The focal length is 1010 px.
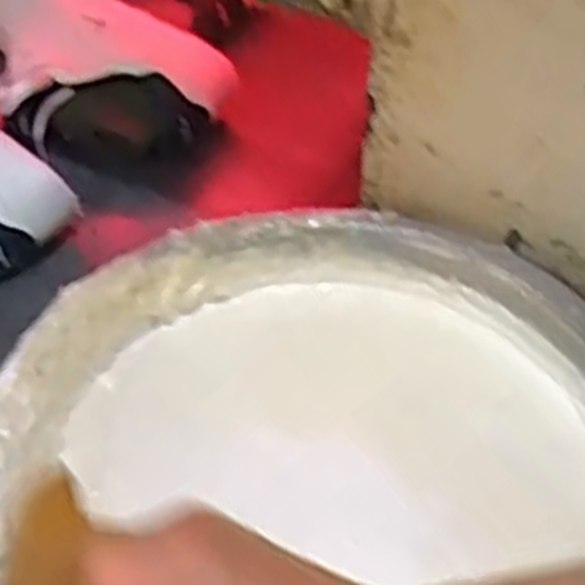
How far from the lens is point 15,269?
2.372ft

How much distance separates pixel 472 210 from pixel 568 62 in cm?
11.9

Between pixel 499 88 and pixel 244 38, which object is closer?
pixel 499 88

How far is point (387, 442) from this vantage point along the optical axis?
52.9 cm

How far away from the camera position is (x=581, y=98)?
20.32 inches

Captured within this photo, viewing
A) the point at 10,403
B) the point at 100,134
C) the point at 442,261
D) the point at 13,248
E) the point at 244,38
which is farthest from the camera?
the point at 244,38

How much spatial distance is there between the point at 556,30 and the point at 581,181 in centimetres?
8.9

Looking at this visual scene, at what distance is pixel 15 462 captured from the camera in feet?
1.575

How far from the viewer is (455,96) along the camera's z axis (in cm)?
56.0

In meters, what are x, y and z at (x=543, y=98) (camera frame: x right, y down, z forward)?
(0.131, -0.101, 0.530)

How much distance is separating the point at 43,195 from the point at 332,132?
0.233 metres

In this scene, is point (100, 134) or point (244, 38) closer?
point (100, 134)

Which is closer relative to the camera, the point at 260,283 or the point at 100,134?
the point at 260,283

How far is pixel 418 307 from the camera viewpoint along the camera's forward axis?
59.2 cm

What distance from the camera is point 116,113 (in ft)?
2.611

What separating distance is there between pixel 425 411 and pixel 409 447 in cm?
2.9

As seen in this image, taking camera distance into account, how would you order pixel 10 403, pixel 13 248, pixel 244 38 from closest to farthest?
pixel 10 403, pixel 13 248, pixel 244 38

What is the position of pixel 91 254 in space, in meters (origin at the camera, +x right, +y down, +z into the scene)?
(-0.148, -0.028, 0.751)

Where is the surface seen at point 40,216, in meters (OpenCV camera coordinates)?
(-0.177, -0.053, 0.717)

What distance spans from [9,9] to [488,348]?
523 millimetres

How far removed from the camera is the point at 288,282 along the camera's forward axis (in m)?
0.595

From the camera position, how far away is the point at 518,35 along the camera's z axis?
515 mm

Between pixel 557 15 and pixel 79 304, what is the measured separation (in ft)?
0.938
